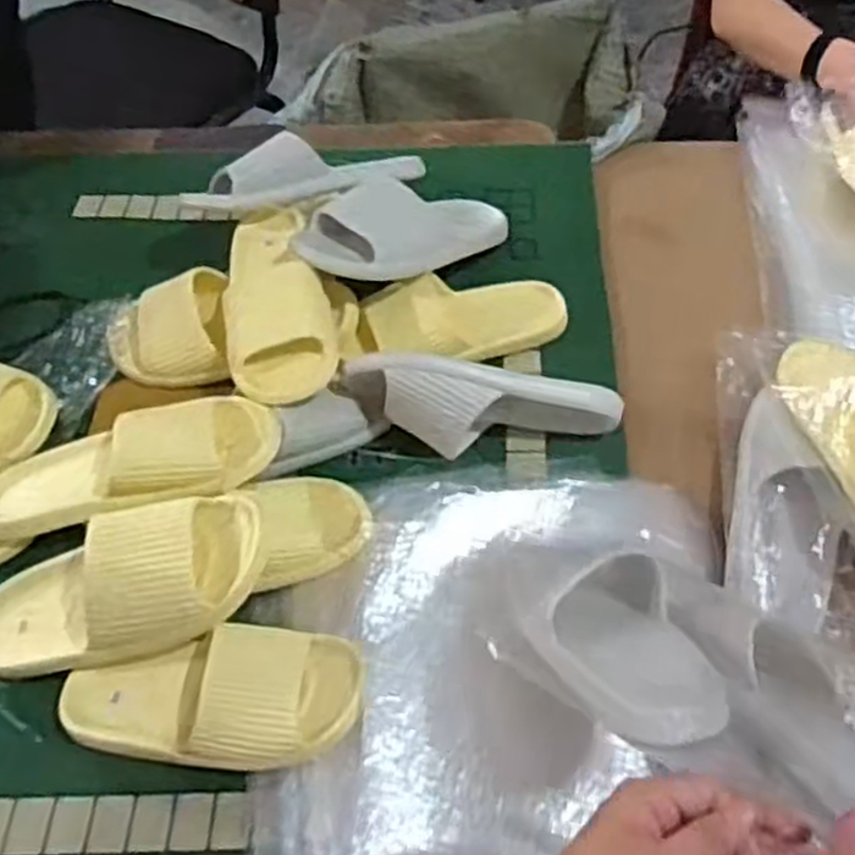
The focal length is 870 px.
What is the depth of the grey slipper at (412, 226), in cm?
91.8
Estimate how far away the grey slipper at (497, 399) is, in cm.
81.9
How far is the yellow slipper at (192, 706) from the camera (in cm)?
68.3
